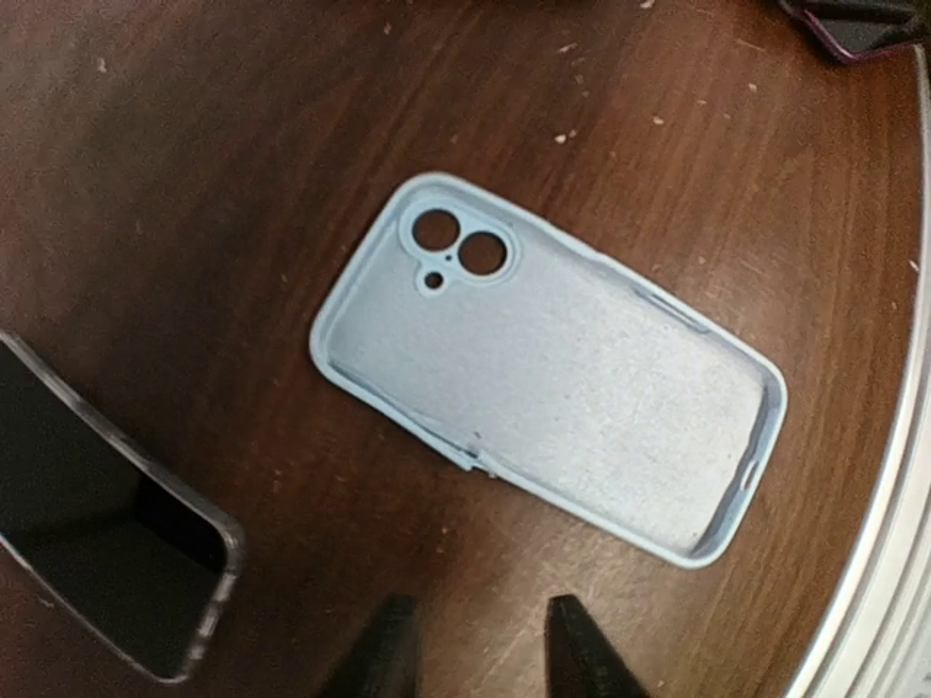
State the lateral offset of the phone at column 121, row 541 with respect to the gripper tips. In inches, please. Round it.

Left 5 inches.

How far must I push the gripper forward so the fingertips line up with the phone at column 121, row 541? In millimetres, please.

29 millimetres.

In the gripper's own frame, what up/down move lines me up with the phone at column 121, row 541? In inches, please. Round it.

Down 1 inch.

